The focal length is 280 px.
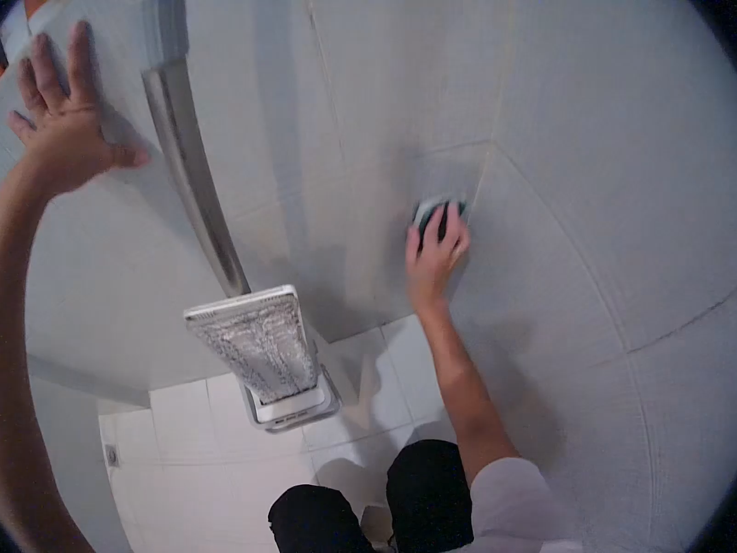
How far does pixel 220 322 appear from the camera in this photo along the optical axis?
0.198 m

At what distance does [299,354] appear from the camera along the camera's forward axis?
0.308 metres

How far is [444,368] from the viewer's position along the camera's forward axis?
386mm

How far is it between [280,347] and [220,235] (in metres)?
0.154

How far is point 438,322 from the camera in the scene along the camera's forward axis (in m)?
0.406

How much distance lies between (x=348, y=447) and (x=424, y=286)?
536 millimetres

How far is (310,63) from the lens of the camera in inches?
6.81

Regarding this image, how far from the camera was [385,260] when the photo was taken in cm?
49.8

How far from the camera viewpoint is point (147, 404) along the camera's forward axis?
0.730 meters

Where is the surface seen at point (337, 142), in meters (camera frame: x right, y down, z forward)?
(-0.028, -0.127, 0.246)

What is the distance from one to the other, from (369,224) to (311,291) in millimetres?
170

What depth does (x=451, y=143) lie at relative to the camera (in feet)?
0.953

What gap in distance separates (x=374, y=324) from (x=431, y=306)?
40.7 cm

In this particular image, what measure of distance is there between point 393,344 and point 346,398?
203mm

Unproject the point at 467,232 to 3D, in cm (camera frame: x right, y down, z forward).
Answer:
(14.6, -6.4, 39.7)

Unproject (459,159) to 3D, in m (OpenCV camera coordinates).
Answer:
(0.116, -0.145, 0.320)

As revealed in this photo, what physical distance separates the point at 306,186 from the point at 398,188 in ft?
0.377

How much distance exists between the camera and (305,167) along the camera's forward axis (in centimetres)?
26.0
